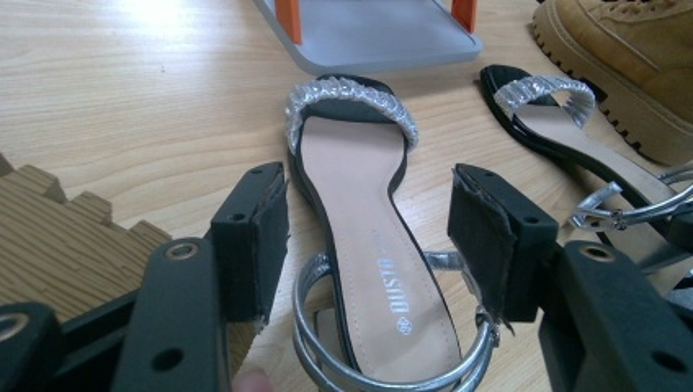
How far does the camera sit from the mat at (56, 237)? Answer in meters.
Approx. 0.092 m
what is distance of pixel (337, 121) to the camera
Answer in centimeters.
Approx. 25.5 cm
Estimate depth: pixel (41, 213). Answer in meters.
Approx. 0.094 m
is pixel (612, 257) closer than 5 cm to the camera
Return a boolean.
False
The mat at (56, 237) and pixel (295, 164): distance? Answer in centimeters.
Approx. 15.1 cm
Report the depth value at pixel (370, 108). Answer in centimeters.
Approx. 25.8 cm
